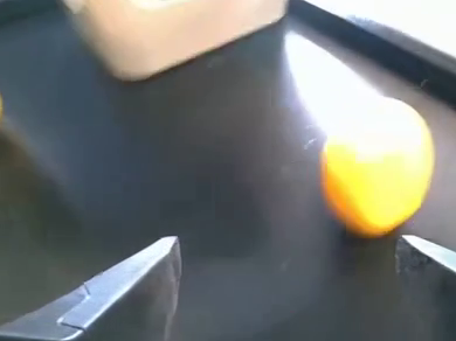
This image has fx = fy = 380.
Would tapping the orange fruit at [378, 152] from the left move it closer to the middle of the image? No
Would packing the orange fruit at [378, 152] away shrink the tally of items left of the gripper in the camera's view? No
